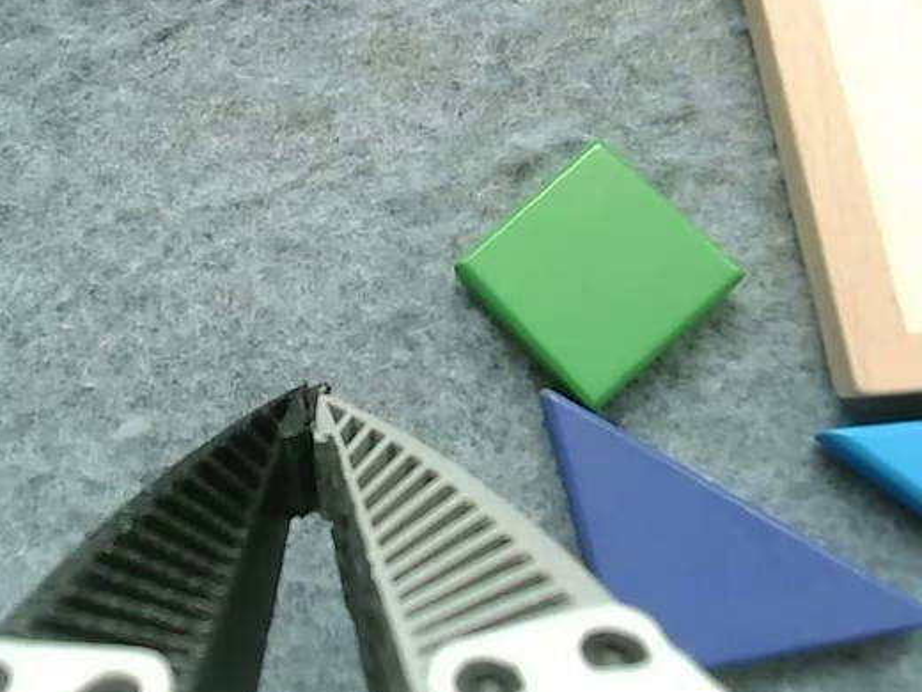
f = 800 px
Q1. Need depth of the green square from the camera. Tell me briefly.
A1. Estimated at 137 millimetres.

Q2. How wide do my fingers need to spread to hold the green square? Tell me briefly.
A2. About 35 millimetres.

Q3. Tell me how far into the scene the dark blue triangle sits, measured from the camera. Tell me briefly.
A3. Depth: 124 millimetres.

